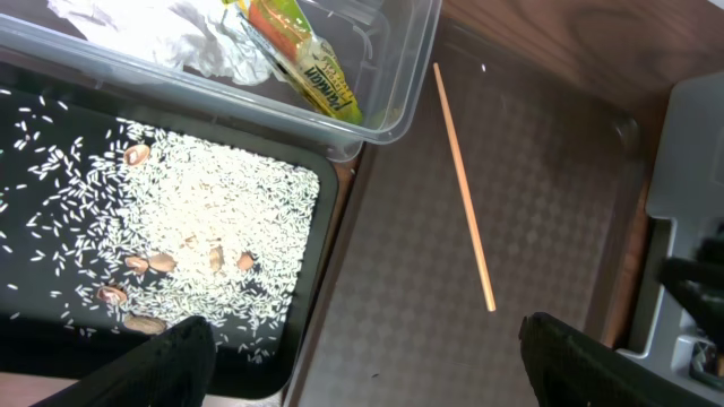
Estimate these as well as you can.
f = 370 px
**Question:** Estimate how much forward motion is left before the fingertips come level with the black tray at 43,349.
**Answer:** 0.114m

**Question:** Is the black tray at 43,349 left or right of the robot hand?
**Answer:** left

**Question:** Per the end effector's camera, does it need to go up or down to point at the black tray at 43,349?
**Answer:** down

